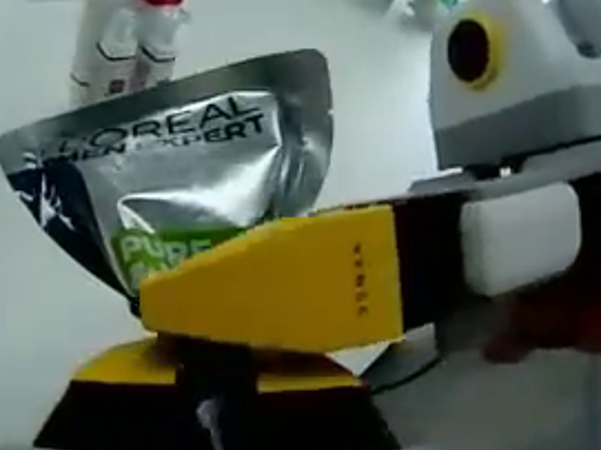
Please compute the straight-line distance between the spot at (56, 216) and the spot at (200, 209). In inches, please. ~1.6 inches.
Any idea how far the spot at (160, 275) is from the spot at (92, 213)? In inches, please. ~1.7 inches.
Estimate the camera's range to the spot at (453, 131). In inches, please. ~6.7 inches.
